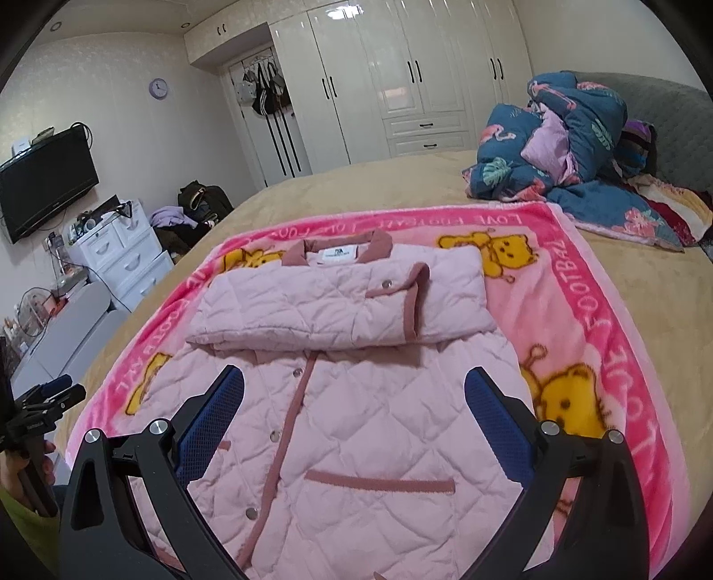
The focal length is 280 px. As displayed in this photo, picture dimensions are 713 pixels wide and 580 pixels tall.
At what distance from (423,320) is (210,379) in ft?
1.076

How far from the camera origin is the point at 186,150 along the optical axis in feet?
6.650

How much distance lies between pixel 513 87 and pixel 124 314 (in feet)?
11.459

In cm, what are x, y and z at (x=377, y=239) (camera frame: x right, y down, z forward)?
(4.8, -11.2, 56.2)

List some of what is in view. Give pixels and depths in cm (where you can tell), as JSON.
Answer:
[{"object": "wall-mounted black television", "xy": [44, 182]}, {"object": "tan bedspread", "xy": [357, 187], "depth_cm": 115.4}, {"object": "crumpled navy flamingo-print quilt", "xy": [557, 143], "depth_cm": 61.3}]

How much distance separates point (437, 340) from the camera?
13.06 inches

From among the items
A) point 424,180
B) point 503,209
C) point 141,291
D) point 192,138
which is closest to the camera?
point 503,209

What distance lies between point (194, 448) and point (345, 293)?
1.119 ft

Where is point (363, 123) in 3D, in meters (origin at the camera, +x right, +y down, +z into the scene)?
(0.082, -1.586, 2.202)

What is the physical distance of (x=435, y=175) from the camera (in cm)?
109.4

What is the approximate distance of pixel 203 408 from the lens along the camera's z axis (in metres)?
0.077

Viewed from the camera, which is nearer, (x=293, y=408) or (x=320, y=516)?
(x=320, y=516)

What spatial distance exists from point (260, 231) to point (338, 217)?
0.911 ft

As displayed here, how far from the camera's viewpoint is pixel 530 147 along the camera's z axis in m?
0.653

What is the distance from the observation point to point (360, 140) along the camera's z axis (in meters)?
2.314

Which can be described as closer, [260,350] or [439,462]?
[439,462]

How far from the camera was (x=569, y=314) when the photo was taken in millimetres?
325

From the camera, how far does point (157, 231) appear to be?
58.23 inches
